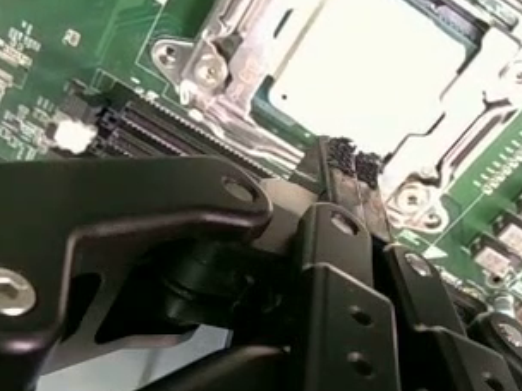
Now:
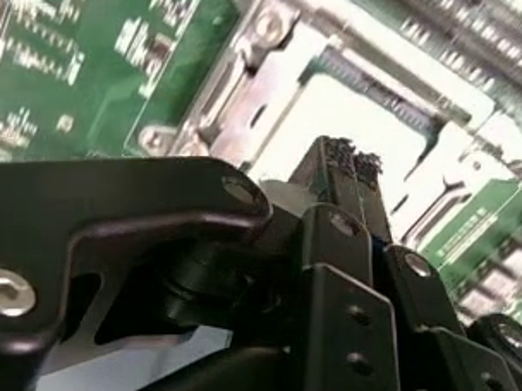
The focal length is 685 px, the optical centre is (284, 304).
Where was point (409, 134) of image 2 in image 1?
[448, 43]
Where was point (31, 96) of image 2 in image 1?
[35, 6]
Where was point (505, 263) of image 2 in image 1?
out of view
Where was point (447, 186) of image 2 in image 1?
[487, 103]
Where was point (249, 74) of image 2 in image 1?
out of view
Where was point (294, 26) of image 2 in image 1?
out of view
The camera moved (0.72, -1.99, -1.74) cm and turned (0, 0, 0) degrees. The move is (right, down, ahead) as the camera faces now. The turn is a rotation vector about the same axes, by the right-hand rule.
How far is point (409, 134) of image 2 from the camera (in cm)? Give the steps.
Same point in image 1: (448, 43)
Lens distortion: small
Without the rotation = (448, 43) rotated by (0, 0, 0) degrees = (448, 43)
Disparity in y = 43 - 134 = -91 px
Pixels from centre = 43 - 304 = -261 px
Depth = (focal length * move down - pixels from centre * move ahead) / disparity = (685 * (-1.99) - (-261) * (-1.74)) / (-91) = (-1363.15 - 454.14) / (-91) = -1817.29 / (-91) = 20.0 cm
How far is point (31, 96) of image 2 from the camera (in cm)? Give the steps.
Same point in image 1: (35, 6)
Lens distortion: small
Without the rotation = (35, 6) rotated by (0, 0, 0) degrees = (35, 6)
Disparity in y = 6 - 96 = -90 px
Pixels from centre = 6 - 304 = -298 px
Depth = (focal length * move down - pixels from centre * move ahead) / disparity = (685 * (-1.99) - (-298) * (-1.74)) / (-90) = (-1363.15 - 518.52) / (-90) = -1881.67 / (-90) = 20.9 cm
